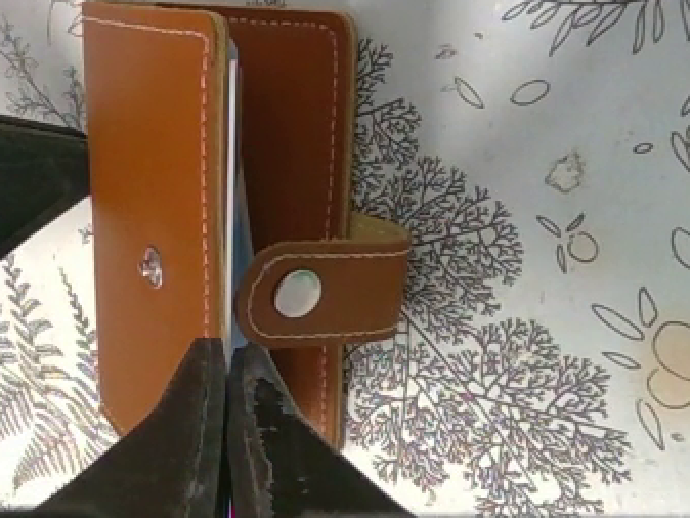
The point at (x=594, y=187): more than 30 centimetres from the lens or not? Nope.
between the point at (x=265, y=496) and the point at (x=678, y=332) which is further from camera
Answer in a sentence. The point at (x=678, y=332), it's more distant.
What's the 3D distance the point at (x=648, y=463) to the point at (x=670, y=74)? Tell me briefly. Around 7.0 centimetres, point to point.
